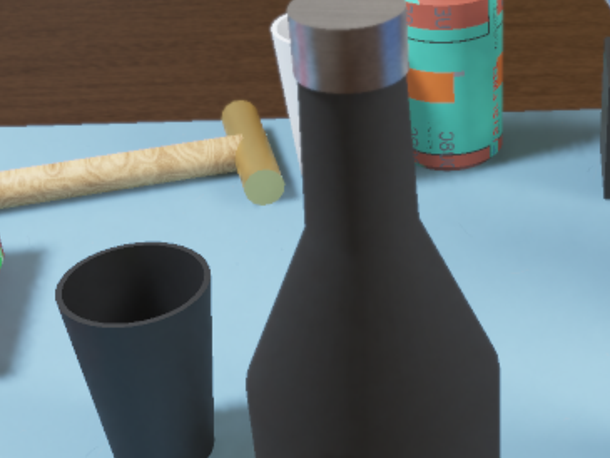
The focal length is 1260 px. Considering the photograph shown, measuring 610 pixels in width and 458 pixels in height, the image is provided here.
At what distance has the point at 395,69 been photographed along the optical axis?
0.32 metres

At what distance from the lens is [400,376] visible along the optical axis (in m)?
0.34

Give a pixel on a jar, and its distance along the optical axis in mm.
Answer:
[452,50], 809 mm

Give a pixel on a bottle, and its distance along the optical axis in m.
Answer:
[376, 417], 0.343 m

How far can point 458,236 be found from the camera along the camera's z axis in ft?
2.59

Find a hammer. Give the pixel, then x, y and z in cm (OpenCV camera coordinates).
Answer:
(152, 167), at (-10.1, -4.1, 86.2)

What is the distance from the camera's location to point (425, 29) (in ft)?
2.64

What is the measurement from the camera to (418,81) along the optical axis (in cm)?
82.8

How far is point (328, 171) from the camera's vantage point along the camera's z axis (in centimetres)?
32.7

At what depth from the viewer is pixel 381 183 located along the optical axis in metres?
0.33

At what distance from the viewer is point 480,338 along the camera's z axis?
0.36 metres
